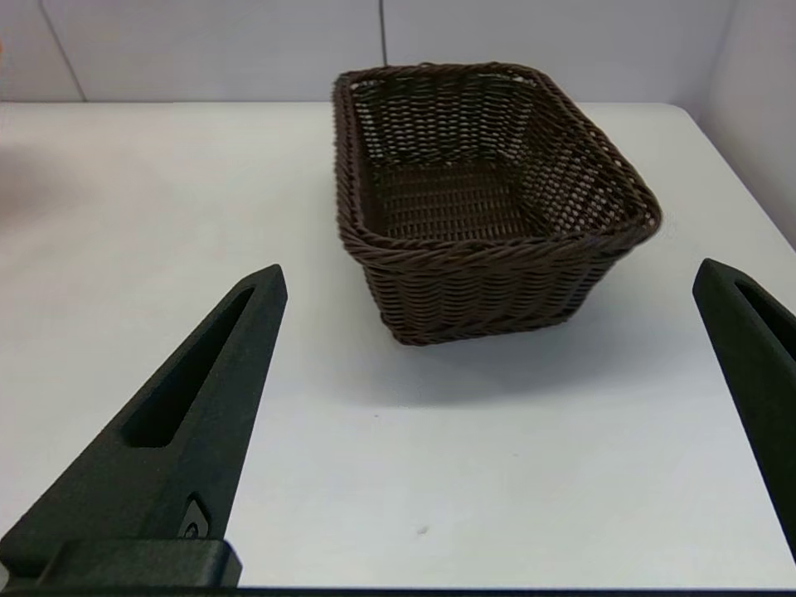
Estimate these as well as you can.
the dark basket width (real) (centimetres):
19
